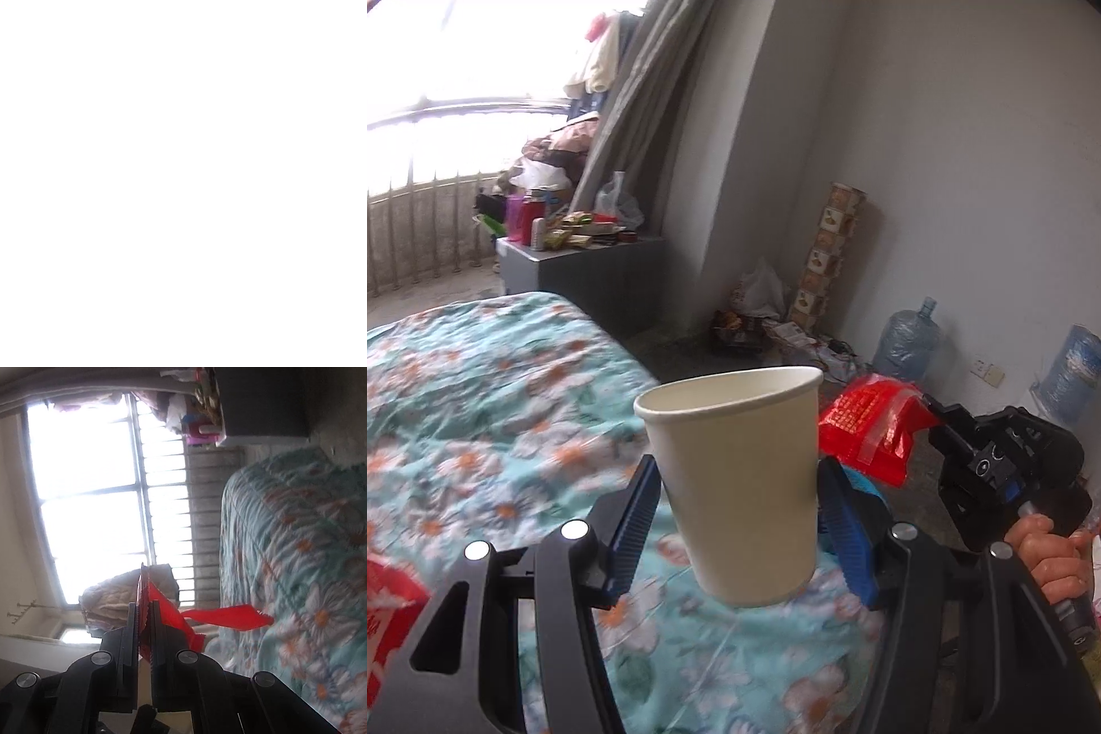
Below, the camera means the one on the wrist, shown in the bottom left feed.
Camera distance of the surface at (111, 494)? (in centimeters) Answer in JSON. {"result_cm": 255.4}
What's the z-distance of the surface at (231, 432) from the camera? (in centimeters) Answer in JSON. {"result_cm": 95.7}
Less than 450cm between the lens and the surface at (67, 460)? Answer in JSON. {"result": true}
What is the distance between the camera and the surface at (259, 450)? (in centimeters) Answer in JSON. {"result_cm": 172.4}
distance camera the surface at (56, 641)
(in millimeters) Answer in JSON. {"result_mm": 1774}
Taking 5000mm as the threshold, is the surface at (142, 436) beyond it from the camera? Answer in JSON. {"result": false}
